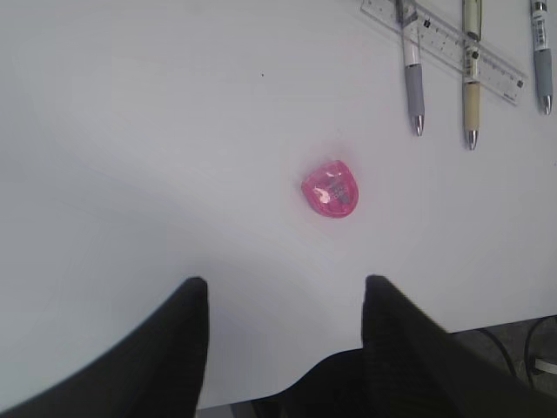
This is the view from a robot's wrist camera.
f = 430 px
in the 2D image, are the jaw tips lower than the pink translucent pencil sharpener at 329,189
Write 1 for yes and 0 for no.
1.
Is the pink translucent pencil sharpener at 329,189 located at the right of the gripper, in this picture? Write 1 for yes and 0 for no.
1
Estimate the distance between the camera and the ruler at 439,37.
The camera is separated from the ruler at 439,37 by 0.348 m.
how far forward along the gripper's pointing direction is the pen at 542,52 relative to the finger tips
Along the tool axis, the pen at 542,52 sits beyond the tool tip by 0.291 m.
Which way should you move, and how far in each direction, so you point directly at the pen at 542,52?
Lining the jaws up with the pen at 542,52 requires a translation of 0.222 m to the right and 0.054 m up.
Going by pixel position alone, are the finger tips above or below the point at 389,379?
The finger tips appear above the point at 389,379 in the picture.
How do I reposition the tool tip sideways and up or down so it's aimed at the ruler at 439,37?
Relative to where the gripper currently aims, the ruler at 439,37 lies 0.125 m to the right and 0.067 m up.
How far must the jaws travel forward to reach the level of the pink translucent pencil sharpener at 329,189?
Ignoring sideways offset, the pink translucent pencil sharpener at 329,189 is ahead of the fingertips along the tool axis by 0.197 m.
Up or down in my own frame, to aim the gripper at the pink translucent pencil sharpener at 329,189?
For pointing at the pink translucent pencil sharpener at 329,189, the required vertical shift in the gripper's own frame is down.
